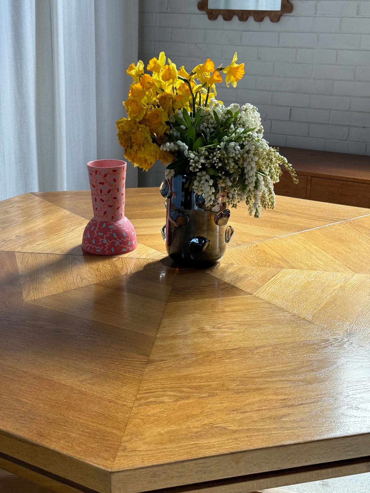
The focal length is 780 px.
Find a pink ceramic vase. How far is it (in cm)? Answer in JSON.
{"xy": [108, 210], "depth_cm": 212.2}
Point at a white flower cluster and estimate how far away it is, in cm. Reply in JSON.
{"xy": [236, 159], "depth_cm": 193.3}
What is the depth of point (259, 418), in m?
1.511
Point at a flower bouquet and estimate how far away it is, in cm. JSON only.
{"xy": [199, 140], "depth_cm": 196.8}
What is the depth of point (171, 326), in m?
1.802
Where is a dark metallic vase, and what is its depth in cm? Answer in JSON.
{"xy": [194, 225], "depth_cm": 204.2}
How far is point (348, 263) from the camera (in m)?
2.139
